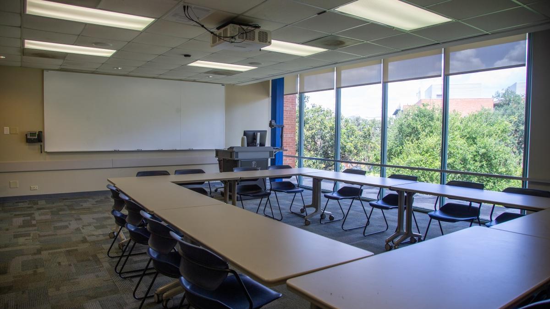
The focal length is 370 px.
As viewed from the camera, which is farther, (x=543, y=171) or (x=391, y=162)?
(x=391, y=162)

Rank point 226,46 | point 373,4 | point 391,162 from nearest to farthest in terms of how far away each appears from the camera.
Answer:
point 373,4 → point 226,46 → point 391,162

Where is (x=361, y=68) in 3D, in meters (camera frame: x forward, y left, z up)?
(7.56, -1.79, 1.78)

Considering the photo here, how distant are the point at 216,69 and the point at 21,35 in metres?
3.36

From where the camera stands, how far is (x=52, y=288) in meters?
3.30

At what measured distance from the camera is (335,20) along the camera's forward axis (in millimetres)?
4109

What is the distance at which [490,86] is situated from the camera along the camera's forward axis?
5.67 m

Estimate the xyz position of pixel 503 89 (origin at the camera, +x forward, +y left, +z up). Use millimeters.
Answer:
(5539, -3460, 986)

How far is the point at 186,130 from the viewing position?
29.6ft

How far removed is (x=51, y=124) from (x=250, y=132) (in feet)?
13.3

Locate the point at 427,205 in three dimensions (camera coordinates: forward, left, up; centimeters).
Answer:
(669, -280, -94)

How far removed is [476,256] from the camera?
206cm

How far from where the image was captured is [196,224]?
2672 mm

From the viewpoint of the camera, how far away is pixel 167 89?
8.68 metres

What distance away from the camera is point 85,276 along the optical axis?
357cm

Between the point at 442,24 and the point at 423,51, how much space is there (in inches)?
48.3

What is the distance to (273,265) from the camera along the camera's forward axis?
1.86 m

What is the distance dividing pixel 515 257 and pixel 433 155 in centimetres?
468

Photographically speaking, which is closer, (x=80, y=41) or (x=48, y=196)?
(x=80, y=41)

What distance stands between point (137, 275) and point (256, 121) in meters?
6.88

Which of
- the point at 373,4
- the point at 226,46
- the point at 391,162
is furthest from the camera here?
the point at 391,162

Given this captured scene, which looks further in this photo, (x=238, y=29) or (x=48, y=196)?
(x=48, y=196)

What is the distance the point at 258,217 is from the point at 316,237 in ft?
2.20
